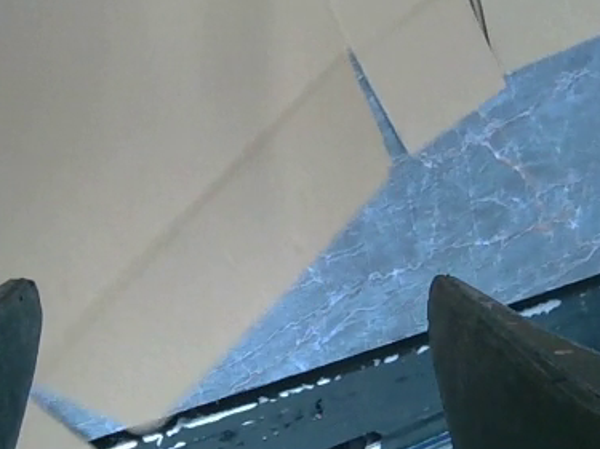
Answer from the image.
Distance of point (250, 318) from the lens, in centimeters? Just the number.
29.4
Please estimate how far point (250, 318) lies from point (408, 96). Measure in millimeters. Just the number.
120
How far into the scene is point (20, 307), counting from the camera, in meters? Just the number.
0.132
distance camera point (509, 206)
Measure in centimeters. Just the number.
37.0
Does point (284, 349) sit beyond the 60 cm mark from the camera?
No
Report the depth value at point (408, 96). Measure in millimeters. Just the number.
310
